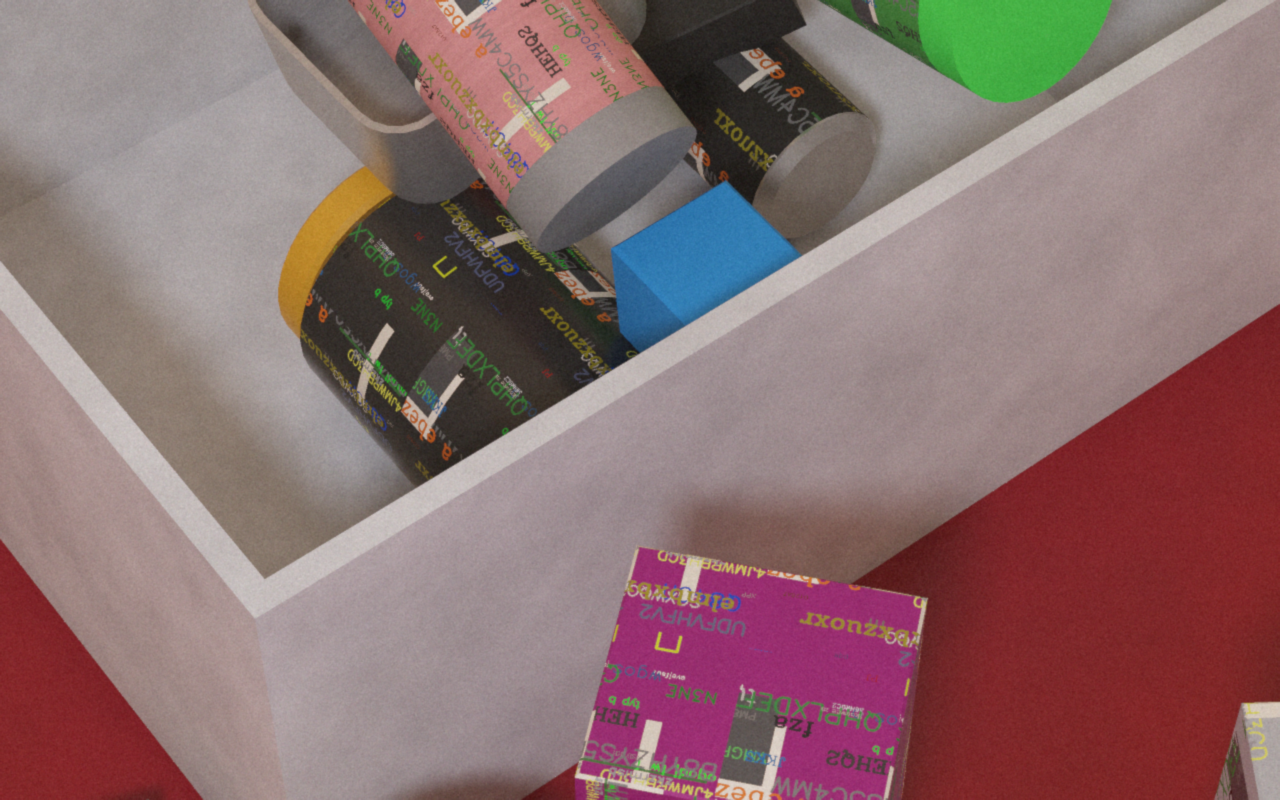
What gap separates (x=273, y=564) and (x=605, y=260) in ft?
0.53

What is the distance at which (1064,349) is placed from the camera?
39.50 inches

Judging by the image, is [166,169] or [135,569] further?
[166,169]

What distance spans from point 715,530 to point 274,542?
0.16m

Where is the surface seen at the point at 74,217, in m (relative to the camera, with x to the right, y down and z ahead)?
(-0.194, -0.063, 1.106)

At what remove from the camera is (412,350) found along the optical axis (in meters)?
0.97

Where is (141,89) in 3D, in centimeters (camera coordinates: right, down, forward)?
(-17.1, -10.7, 110.8)

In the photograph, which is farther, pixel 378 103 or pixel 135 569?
pixel 378 103

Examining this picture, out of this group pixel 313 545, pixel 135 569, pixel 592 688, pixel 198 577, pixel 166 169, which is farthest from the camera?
pixel 166 169

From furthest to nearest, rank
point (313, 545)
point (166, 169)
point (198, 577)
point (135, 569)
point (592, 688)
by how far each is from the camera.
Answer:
point (166, 169) > point (313, 545) > point (592, 688) > point (135, 569) > point (198, 577)

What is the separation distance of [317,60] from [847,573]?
0.758 ft

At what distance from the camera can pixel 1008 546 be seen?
40.43 inches

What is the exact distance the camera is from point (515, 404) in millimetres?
953

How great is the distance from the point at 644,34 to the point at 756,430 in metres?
0.20

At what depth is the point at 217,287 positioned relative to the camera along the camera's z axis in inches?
42.79

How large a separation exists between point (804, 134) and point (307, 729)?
300mm

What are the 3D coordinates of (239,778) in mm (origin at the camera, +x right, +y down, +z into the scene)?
(-114, 107, 916)

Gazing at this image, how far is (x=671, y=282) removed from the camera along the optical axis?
3.040ft

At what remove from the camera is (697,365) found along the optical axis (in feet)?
2.84

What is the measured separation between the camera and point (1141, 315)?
102.3cm

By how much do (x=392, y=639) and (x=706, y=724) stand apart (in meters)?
0.14

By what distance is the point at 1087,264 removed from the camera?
3.195ft

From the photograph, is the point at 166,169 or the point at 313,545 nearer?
the point at 313,545
